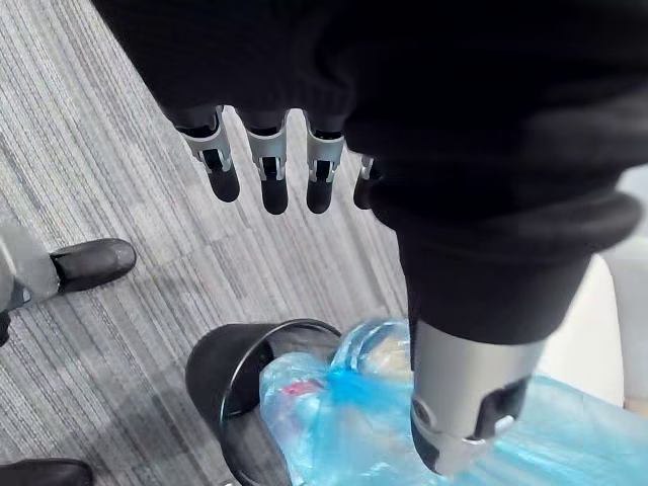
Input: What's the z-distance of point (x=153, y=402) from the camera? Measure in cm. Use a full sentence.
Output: The range from the camera to point (x=153, y=402) is 49.1 centimetres.
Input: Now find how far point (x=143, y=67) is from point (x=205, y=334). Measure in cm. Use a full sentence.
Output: The actual distance between point (x=205, y=334) and point (x=143, y=67) is close to 53.8 centimetres.
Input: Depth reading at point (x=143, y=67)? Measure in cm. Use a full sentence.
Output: Measured from the camera, point (x=143, y=67) is 6.9 centimetres away.
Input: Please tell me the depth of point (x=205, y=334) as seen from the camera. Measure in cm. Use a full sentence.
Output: Measured from the camera, point (x=205, y=334) is 54.0 centimetres away.
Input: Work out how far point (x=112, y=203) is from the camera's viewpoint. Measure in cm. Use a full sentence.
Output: Looking through the camera, point (x=112, y=203) is about 47.7 centimetres away.
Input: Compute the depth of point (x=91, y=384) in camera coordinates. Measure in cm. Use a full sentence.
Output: Along the camera's viewing axis, point (x=91, y=384) is 45.0 centimetres out.
